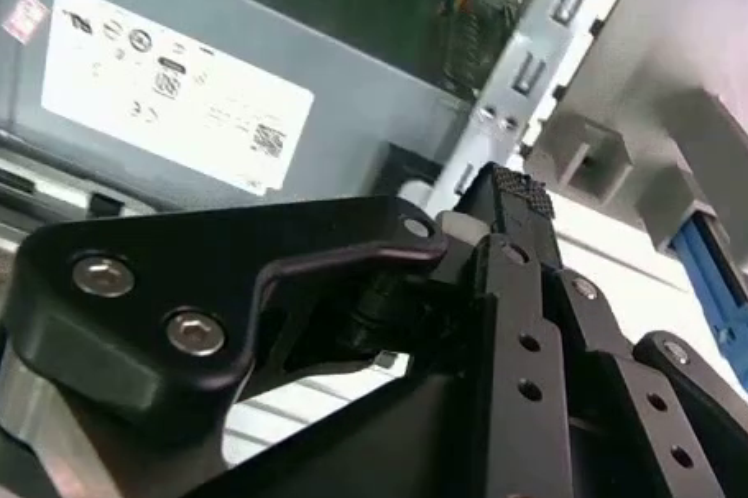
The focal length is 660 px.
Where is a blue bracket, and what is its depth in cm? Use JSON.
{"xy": [732, 319], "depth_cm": 28.7}
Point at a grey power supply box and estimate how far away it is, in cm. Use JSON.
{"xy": [206, 48], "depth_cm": 19.4}
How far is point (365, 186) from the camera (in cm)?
21.7
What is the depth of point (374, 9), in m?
0.233
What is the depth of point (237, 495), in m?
0.062
